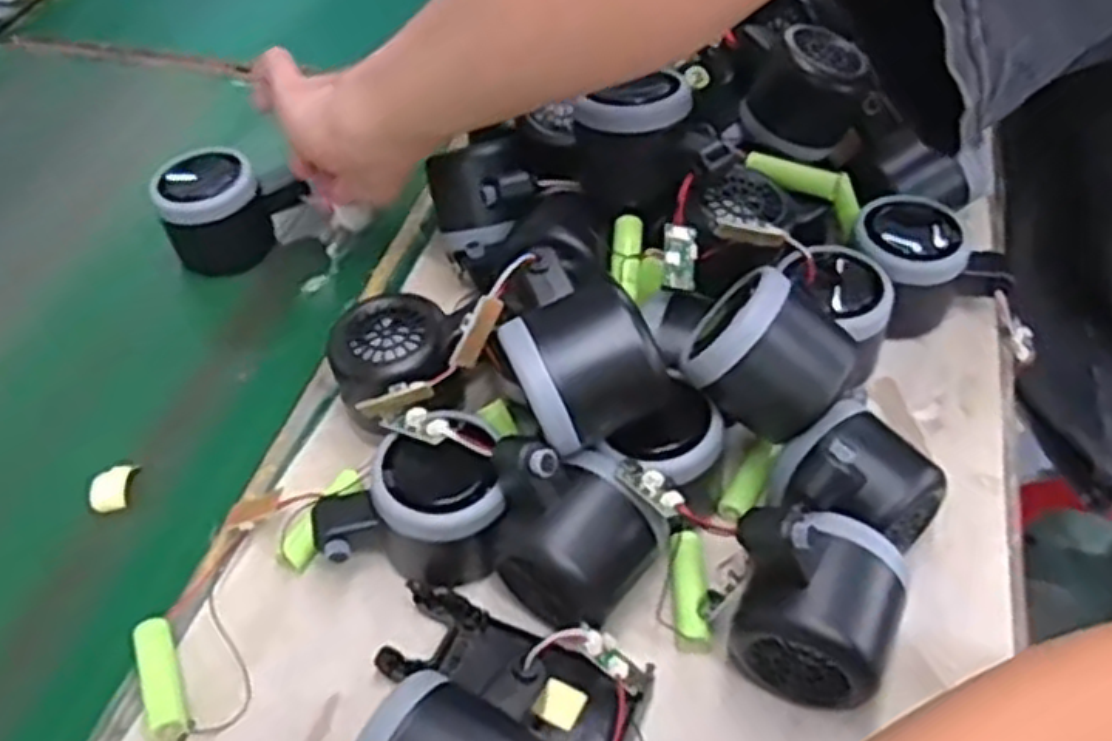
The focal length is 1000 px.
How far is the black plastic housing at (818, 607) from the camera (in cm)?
37.5
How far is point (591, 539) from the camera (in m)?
0.369
